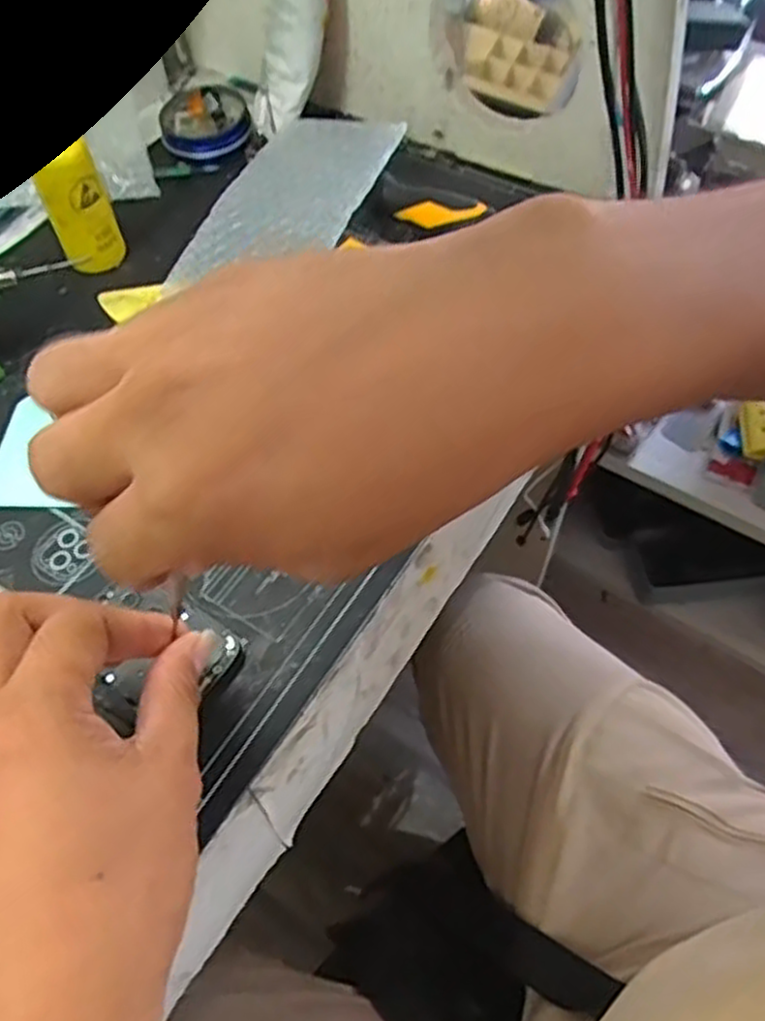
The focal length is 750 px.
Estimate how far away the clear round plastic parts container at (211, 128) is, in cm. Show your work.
Opposite edges: (159, 123), (252, 123)
Actual size ≈ 6.4 cm
Size in pixels = 252 − 159 = 93 px
Depth = focal length × actual size ÷ size in pixels = 750 × 6.4 ÷ 93 = 51.6 cm
